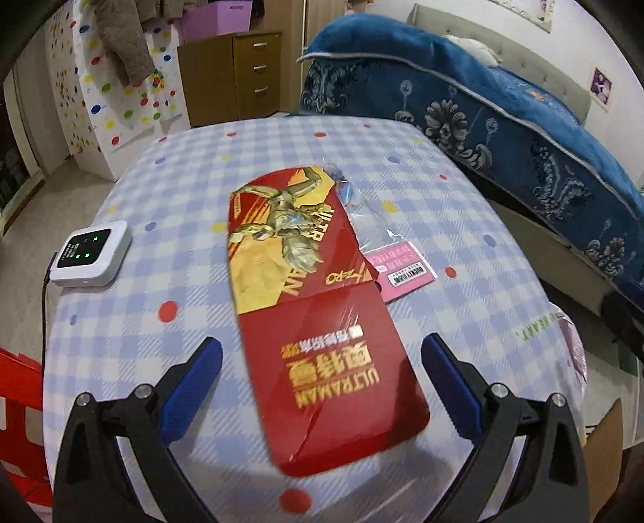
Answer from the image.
<question>between the surface at <151, 375> and the surface at <334, 172> which is further from camera
Reply in plain English.</question>
<answer>The surface at <334, 172> is more distant.</answer>
<question>Looking at this photo, is the checked table at <462, 209> farther from the camera than the surface at <234, 339>? Reply YES or NO.</question>
<answer>YES.</answer>
<question>How far is the surface at <509, 184> from where the picture was taken? Reply in plain English.</question>
<answer>It's about 0.399 m away.</answer>
<question>Which one is closer to the lens, the surface at <297, 390> or the surface at <409, 80>, in this image? Reply in plain English.</question>
<answer>The surface at <297, 390> is closest.</answer>
